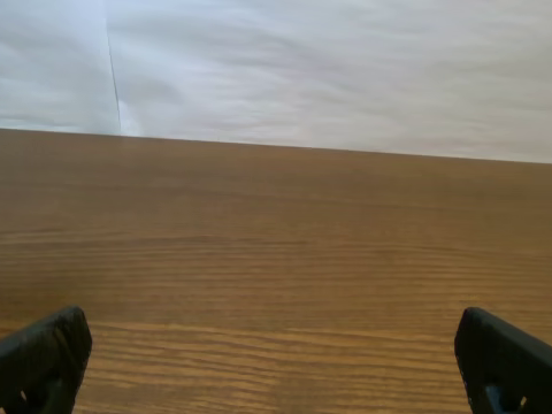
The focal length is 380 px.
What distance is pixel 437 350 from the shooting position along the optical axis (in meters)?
0.313

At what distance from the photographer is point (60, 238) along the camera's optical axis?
393mm

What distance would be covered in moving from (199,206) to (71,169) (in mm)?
201

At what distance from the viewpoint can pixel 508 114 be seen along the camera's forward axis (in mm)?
616

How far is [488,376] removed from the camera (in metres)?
0.083

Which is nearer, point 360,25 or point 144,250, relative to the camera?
point 144,250

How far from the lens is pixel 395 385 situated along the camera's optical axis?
28.1cm

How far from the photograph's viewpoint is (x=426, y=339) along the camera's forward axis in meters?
0.321

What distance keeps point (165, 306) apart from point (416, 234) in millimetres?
301

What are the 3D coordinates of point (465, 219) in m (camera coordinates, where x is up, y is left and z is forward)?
(-0.016, -0.247, 0.492)

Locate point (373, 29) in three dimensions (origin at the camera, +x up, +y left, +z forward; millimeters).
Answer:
(256, -140, 543)

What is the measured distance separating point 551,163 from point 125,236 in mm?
714

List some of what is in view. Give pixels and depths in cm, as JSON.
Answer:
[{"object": "white wall", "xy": [368, 69], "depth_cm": 57.4}]

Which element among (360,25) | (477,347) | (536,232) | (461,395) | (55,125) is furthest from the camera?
(55,125)

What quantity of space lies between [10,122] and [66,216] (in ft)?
1.012

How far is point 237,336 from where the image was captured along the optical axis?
30.8 cm

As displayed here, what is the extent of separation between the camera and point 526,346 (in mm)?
74

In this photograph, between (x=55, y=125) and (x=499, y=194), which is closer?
(x=499, y=194)
